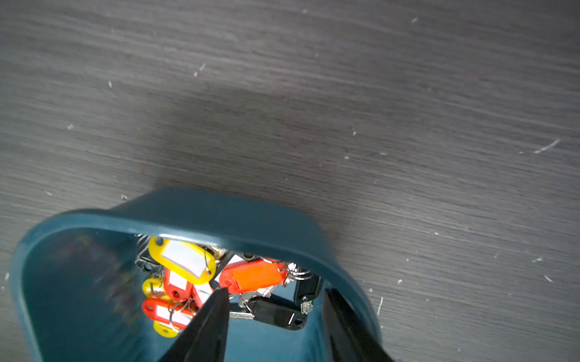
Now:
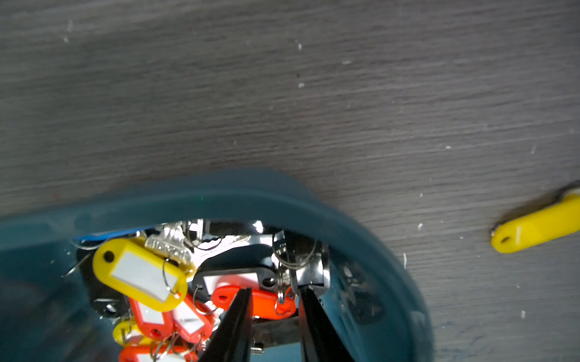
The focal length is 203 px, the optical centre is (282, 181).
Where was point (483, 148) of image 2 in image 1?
[461, 242]
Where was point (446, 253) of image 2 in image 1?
[413, 307]
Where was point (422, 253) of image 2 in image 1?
[396, 301]
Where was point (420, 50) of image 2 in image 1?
[435, 164]
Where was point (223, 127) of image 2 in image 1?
[282, 166]
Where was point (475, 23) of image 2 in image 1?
[477, 160]
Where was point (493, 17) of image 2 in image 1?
[490, 160]
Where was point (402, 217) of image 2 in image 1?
[389, 270]
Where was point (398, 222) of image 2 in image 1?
[385, 273]
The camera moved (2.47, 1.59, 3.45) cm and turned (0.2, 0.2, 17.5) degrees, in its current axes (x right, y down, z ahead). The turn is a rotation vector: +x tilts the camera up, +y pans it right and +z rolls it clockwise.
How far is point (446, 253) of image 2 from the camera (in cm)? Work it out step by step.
Match in image 1: (413, 307)
Lens distortion: small, but non-square pixels can throw off triangulation
Depth by eye: about 11.6 cm
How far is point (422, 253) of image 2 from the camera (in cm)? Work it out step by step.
Match in image 1: (396, 301)
Lens distortion: small, but non-square pixels can throw off triangulation
Depth by eye: about 11.6 cm
